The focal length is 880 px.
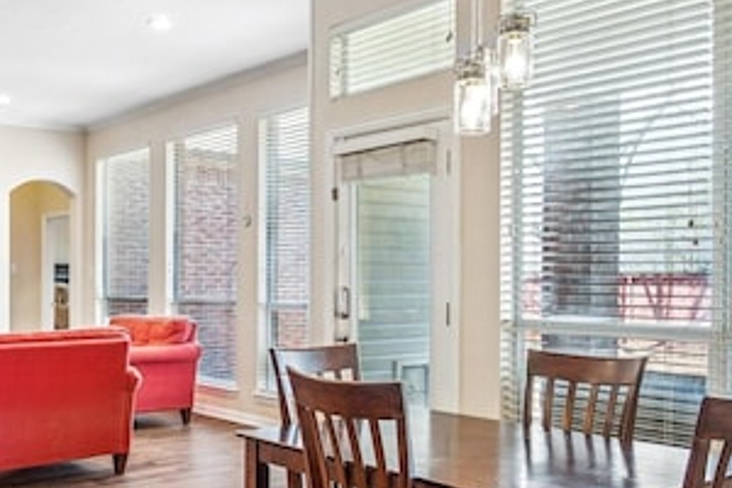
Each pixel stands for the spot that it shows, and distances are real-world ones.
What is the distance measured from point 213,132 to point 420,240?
12.3 ft

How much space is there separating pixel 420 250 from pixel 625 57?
1307 mm

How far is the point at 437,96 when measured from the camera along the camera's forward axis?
4512 mm

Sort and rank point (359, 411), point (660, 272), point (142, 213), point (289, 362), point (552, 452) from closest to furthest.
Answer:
1. point (359, 411)
2. point (552, 452)
3. point (289, 362)
4. point (660, 272)
5. point (142, 213)

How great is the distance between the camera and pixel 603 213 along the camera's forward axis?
12.7 ft

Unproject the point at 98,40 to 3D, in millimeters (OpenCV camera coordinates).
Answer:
(-1963, -1493, 6405)

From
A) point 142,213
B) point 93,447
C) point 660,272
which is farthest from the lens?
point 142,213

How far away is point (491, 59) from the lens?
2.66m

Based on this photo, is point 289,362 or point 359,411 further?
point 289,362

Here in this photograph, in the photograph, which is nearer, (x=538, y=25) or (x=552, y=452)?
(x=552, y=452)

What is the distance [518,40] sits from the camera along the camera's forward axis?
2.35 m

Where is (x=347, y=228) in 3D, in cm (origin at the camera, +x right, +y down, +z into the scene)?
(-11, -8, 498)

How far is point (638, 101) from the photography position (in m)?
3.80

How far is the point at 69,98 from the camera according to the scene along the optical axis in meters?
8.20

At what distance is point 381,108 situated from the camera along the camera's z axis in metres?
4.80

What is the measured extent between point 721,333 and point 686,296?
7.5 inches

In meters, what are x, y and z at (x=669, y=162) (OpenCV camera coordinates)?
(1.15, -0.30, 3.69)

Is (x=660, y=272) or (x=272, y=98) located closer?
(x=660, y=272)

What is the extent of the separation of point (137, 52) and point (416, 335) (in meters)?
3.53

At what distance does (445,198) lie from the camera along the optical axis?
4425 mm

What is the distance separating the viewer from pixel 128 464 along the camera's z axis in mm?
5305

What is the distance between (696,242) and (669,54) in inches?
29.1

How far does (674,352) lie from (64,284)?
8652mm
